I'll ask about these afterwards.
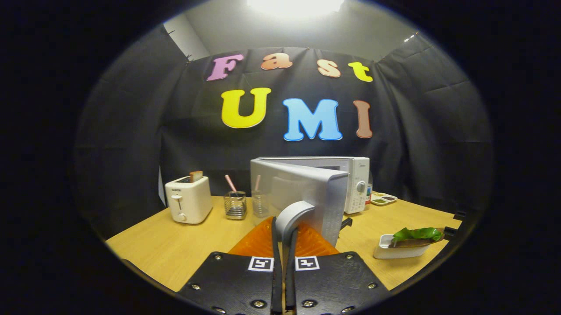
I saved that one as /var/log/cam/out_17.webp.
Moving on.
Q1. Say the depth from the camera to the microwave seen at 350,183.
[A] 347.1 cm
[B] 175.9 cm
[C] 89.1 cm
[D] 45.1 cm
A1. D

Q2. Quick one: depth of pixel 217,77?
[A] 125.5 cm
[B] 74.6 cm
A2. B

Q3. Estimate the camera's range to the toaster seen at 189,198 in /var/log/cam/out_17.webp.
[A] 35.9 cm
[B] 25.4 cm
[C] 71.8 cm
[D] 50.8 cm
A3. A

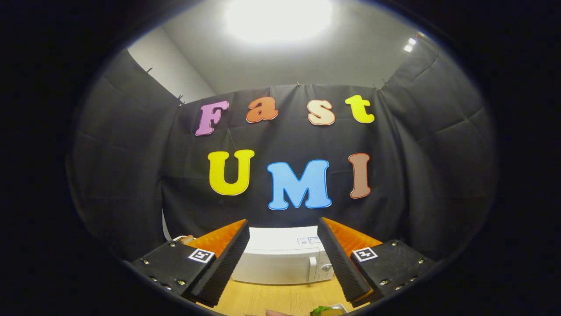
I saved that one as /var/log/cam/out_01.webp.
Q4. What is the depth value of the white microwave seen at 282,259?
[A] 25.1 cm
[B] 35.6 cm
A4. B

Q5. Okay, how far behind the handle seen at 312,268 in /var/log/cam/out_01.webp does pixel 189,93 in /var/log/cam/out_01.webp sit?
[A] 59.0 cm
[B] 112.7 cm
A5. B

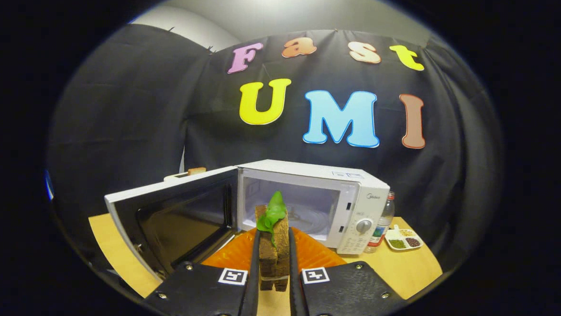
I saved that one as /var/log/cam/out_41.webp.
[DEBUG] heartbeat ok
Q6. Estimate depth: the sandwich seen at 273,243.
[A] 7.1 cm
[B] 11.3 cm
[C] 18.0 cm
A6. B

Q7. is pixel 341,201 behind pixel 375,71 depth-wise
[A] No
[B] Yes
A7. A

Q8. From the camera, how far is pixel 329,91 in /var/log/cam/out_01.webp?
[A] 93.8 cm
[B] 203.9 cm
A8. A

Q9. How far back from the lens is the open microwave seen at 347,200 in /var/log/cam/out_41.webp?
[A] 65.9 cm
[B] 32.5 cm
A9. B

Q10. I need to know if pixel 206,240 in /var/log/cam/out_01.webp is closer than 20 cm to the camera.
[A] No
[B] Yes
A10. B

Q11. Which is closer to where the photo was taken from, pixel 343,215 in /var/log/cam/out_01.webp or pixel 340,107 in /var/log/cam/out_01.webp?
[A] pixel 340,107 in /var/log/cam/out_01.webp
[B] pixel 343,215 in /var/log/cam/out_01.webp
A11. B

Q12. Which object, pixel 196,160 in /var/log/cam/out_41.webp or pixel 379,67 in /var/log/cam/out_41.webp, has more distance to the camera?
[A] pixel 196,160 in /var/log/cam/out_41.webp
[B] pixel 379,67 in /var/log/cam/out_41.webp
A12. A

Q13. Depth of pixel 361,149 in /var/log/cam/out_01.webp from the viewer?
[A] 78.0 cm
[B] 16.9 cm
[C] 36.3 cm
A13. A

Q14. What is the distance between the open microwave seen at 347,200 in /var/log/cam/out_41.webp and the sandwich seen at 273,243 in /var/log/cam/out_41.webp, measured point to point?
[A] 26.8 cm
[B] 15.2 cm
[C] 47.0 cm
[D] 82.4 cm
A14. A

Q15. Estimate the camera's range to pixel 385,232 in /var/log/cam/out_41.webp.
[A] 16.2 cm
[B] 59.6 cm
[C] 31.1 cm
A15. C

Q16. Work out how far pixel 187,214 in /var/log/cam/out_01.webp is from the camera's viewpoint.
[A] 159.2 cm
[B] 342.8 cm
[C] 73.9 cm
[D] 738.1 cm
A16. C

